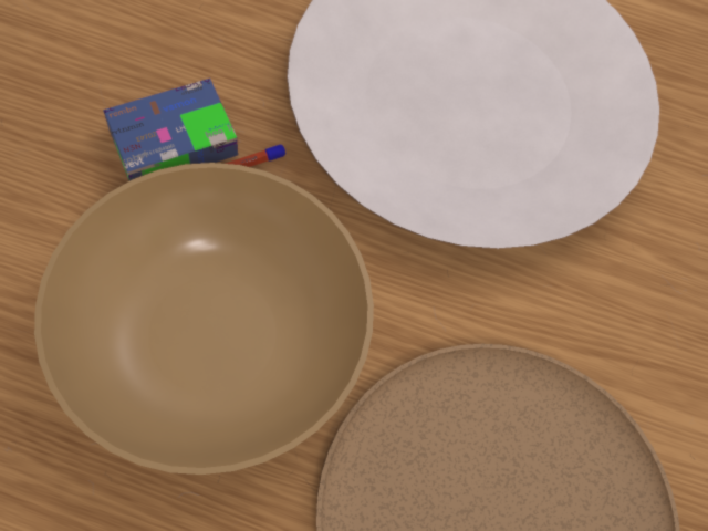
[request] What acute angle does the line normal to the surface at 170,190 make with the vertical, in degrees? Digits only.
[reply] 59
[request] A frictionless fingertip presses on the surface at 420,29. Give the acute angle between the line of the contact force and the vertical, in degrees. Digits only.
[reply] 0
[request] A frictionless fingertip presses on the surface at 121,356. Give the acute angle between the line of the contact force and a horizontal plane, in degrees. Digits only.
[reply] 59
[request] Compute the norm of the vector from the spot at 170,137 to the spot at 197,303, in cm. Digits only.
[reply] 9.8
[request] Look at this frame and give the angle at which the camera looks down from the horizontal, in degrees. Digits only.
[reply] 65
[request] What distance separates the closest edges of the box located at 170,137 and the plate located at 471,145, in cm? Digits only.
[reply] 3.6
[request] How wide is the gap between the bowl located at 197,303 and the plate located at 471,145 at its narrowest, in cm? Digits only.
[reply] 3.0
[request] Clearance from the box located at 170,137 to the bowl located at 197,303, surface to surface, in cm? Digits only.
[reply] 2.7
